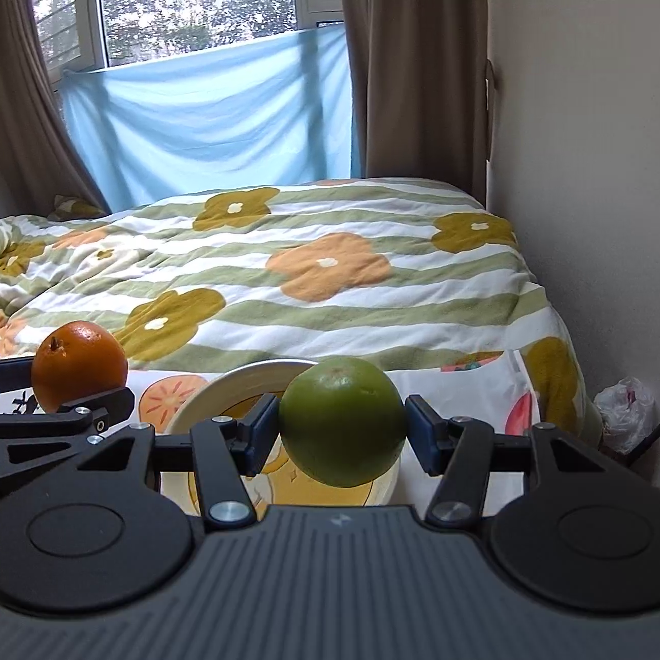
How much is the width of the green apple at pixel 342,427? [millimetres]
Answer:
The span of the green apple at pixel 342,427 from edge to edge is 44 millimeters.
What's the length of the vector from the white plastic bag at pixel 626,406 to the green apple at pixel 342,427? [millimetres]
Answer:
Taking depth into account, the white plastic bag at pixel 626,406 and the green apple at pixel 342,427 are 757 millimeters apart.
